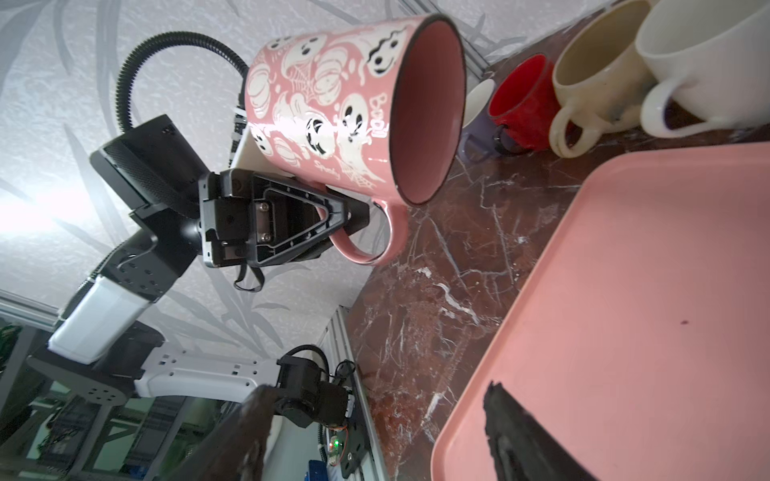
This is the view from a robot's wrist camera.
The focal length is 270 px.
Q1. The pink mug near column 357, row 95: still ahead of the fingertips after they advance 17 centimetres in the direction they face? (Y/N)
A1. N

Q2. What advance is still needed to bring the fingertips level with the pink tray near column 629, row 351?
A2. About 8.9 centimetres

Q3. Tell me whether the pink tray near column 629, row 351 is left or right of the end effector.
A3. Right

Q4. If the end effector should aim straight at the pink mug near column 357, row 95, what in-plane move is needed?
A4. Left: 0.6 centimetres and up: 8.8 centimetres

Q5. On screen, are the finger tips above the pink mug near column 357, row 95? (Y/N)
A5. N

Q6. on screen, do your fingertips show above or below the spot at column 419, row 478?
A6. Above

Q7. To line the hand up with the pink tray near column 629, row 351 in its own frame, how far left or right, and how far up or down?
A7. Right: 20.1 centimetres and down: 7.9 centimetres

